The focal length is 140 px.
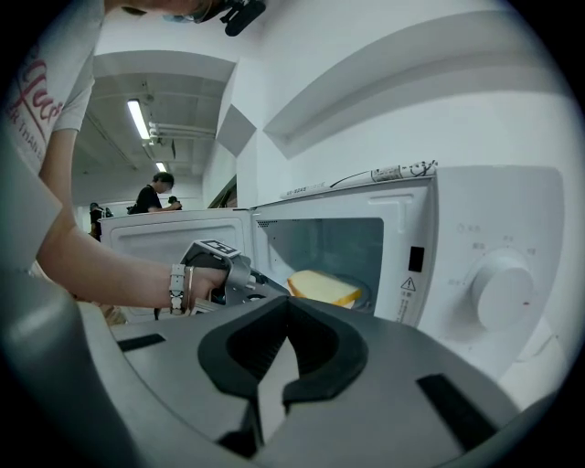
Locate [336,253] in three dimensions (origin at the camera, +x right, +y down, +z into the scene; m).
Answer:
(0.153, 0.078, 0.462)

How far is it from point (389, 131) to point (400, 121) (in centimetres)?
4.9

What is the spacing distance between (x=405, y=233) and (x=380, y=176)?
6.1 cm

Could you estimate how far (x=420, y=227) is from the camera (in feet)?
0.30

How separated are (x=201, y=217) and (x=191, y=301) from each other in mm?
184

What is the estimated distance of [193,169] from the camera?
3575 mm

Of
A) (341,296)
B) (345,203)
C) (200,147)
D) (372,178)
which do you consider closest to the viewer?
(372,178)

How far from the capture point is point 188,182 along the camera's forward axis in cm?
382.7

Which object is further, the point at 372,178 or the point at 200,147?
the point at 200,147

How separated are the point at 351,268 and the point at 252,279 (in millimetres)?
329

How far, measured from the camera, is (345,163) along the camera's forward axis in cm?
47.2

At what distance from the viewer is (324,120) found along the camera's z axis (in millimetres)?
507

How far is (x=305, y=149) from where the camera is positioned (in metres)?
0.62

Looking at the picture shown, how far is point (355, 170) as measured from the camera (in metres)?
0.45

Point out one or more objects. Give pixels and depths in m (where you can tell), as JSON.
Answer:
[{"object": "microwave", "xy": [476, 210]}, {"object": "plate", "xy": [364, 295], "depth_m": 0.273}, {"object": "bread slice", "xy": [322, 286], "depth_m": 0.267}]

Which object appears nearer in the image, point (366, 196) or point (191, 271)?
point (366, 196)

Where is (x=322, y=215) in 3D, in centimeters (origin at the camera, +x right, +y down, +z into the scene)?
(3.8, -2.1, 17.5)

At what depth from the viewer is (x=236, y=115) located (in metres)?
0.59
